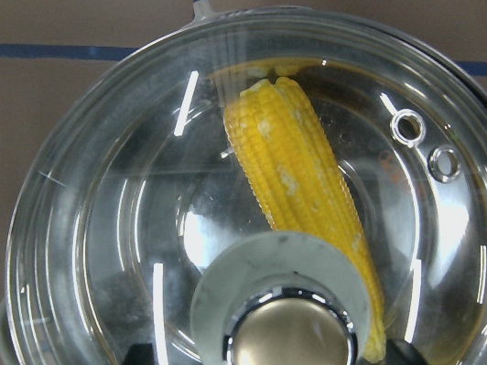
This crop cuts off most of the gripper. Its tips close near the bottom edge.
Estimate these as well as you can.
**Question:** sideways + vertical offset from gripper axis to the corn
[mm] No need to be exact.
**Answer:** Right by 12 millimetres, then up by 78 millimetres.

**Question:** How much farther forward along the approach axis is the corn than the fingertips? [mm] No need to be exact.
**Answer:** About 74 millimetres.

